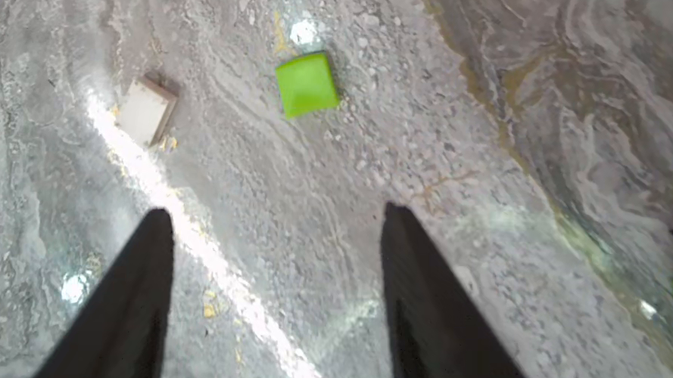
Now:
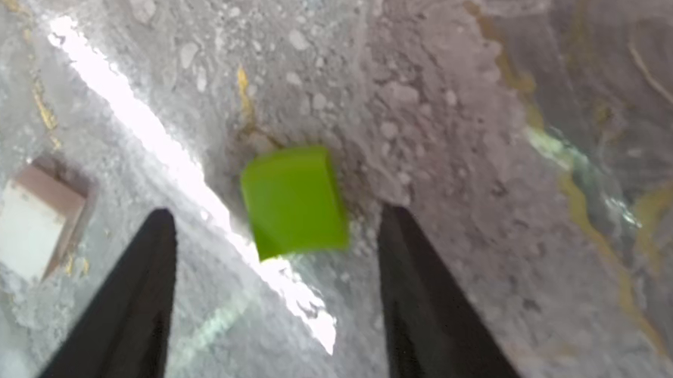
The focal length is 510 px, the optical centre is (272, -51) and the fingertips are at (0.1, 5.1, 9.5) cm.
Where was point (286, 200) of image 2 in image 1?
[302, 89]
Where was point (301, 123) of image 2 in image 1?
[311, 41]
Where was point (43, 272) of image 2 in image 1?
[146, 149]
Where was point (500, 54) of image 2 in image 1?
out of view
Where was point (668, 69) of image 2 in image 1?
out of view
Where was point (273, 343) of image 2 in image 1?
[294, 186]
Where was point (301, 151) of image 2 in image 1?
[311, 58]
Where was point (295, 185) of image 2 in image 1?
[308, 79]
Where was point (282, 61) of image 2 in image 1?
[300, 4]
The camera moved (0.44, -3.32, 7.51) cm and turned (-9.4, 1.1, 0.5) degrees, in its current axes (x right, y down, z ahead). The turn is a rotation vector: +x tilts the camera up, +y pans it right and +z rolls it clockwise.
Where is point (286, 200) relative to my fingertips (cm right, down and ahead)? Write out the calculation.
In image 1: (302, 89)
Lens distortion: small
Without the rotation = (302, 89) rotated by (9.4, -1.1, -0.5) degrees = (292, 2)
Parallax in y = 2 - 200 = -198 px
Pixels from centre = 2 - (-51) = 53 px
Depth = (focal length * move down - pixels from centre * move ahead) / parallax = (510 * (-3.32) - 53 * 7.51) / (-198) = (-1693.2 - 398.03) / (-198) = -2091.23 / (-198) = 10.6 cm
Right of the camera ~ 0.3 cm
Down from the camera ~ 4.9 cm
Offset = (right, down, depth) - fingertips = (0.3, 4.9, 10.6) - (0.1, 5.1, 9.5) = (0.2, -0.2, 1.1) cm
Between the fingers? maybe
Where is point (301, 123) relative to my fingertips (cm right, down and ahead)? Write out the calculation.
In image 1: (311, 41)
Lens distortion: small
Without the rotation = (311, 41) rotated by (9.4, -1.1, -0.5) degrees = (301, -44)
Parallax in y = -44 - 123 = -167 px
Pixels from centre = -44 - (-51) = 7 px
Depth = (focal length * move down - pixels from centre * move ahead) / parallax = (510 * (-3.32) - 7 * 7.51) / (-167) = (-1693.2 - 52.57) / (-167) = -1745.77 / (-167) = 10.5 cm
Right of the camera ~ 0.6 cm
Down from the camera ~ 3.3 cm
Offset = (right, down, depth) - fingertips = (0.6, 3.3, 10.5) - (0.1, 5.1, 9.5) = (0.5, -1.8, 1.0) cm
Between the fingers? no
